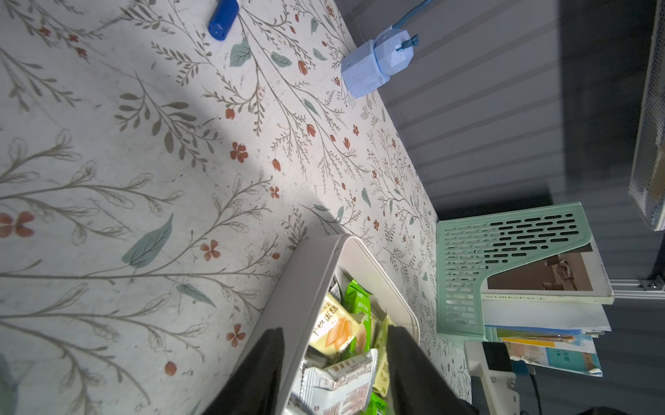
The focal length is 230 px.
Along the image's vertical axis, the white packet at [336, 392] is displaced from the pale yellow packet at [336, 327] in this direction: down.
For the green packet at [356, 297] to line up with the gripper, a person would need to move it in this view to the left.
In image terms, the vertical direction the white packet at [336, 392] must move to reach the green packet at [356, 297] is up.
